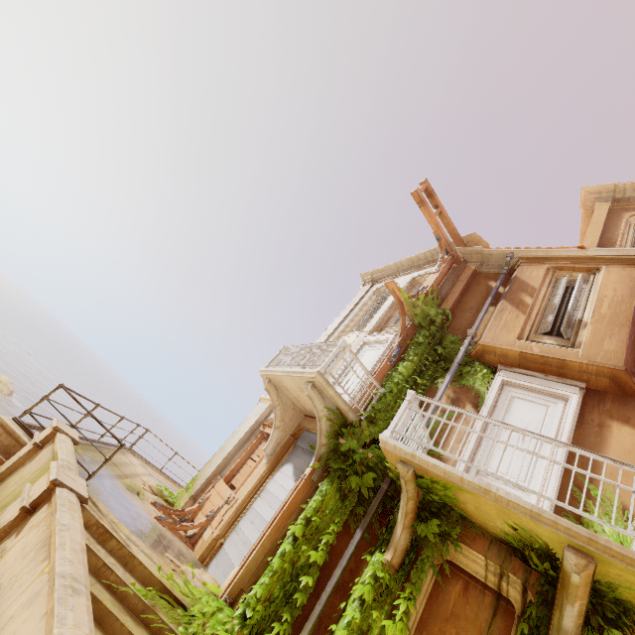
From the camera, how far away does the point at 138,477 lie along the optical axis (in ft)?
34.8

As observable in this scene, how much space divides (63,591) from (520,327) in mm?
9343

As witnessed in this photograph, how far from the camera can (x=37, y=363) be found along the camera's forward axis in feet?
254

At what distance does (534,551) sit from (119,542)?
667 centimetres

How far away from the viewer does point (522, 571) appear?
4.92 metres

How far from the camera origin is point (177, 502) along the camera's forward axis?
1050cm

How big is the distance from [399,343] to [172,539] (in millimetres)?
7852

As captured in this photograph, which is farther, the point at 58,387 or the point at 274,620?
the point at 58,387

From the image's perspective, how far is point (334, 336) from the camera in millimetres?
13984

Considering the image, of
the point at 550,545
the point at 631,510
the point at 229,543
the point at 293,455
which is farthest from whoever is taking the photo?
the point at 293,455

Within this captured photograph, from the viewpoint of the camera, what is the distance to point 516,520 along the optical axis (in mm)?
4395

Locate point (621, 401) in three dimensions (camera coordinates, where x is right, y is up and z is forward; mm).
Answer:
(6222, -1715, 6496)

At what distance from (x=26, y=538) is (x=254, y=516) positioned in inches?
231

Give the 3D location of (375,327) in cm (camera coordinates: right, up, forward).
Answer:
(224, -40, 1223)

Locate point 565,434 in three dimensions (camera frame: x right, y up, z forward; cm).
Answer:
(485, -229, 623)

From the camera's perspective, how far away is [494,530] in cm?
512

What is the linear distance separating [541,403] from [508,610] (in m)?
3.88

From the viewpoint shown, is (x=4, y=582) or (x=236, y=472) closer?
(x=4, y=582)

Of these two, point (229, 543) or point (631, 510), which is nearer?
point (631, 510)

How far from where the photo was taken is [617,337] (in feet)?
22.8

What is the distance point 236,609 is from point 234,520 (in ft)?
8.89

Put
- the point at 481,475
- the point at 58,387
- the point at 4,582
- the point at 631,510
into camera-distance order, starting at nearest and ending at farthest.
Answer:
the point at 4,582, the point at 631,510, the point at 481,475, the point at 58,387

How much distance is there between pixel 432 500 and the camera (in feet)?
18.2
